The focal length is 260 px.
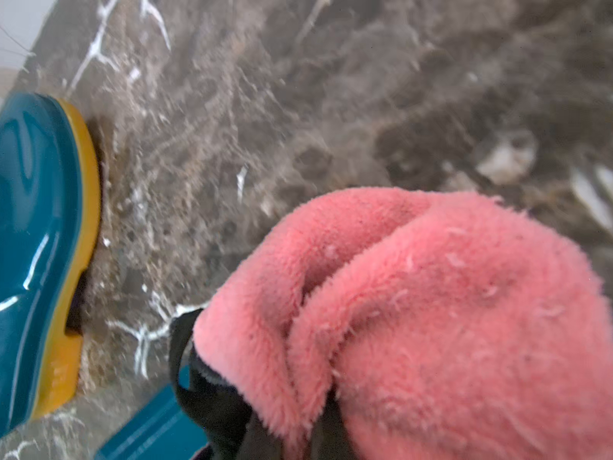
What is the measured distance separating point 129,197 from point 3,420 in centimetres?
17.0

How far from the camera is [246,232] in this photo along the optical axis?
5.16 inches

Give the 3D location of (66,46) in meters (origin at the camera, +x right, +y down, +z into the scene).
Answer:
(-0.223, -0.158, 0.227)

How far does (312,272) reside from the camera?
8.4 cm

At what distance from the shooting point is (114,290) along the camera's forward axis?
0.609ft

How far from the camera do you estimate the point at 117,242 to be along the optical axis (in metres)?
0.184

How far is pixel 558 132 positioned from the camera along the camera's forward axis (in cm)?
8.0

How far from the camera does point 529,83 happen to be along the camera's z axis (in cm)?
8.3

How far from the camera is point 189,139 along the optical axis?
151mm

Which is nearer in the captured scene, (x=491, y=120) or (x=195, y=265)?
(x=491, y=120)

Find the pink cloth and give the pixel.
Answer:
(448,319)

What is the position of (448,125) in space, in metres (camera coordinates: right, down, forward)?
(0.050, -0.034, 0.092)

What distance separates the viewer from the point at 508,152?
0.085 m

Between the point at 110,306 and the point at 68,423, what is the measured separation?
12.2 centimetres

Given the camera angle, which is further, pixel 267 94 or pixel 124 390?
pixel 124 390

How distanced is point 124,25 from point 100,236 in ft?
0.489

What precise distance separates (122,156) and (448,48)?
206mm
